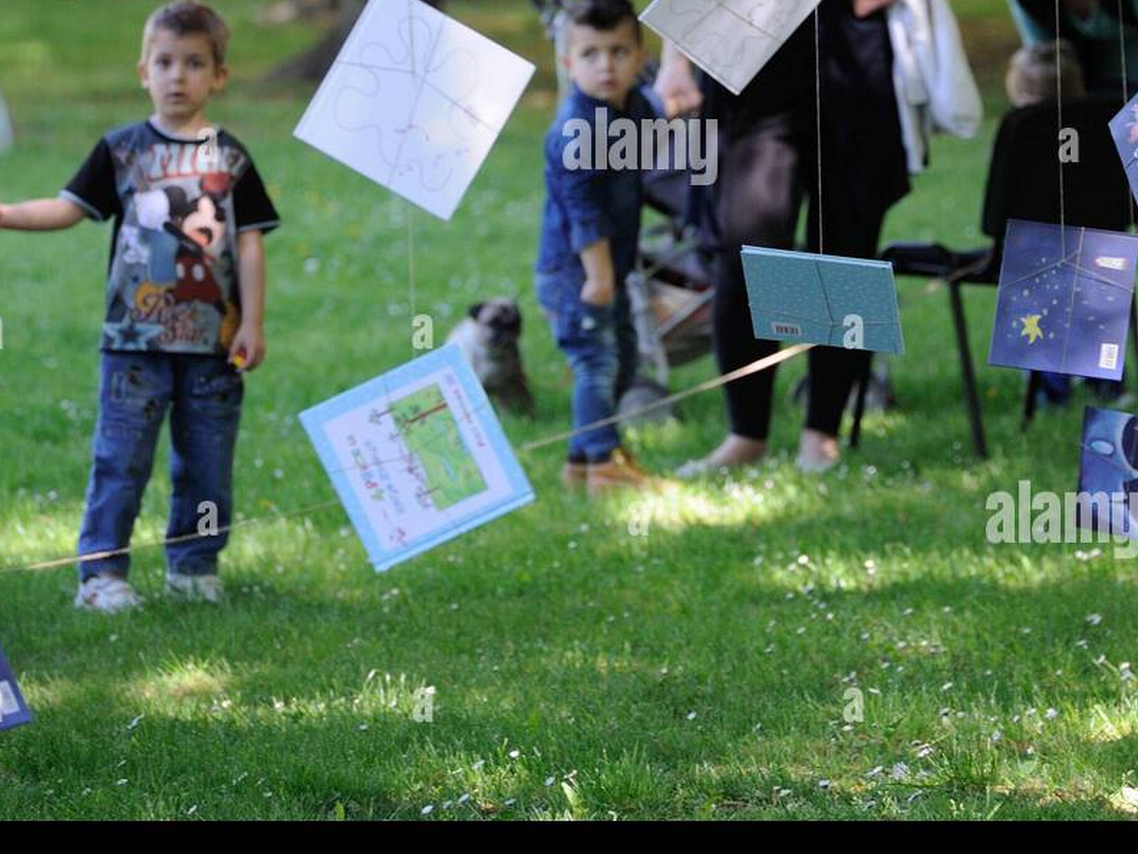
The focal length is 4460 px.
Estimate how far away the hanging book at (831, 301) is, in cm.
950.0
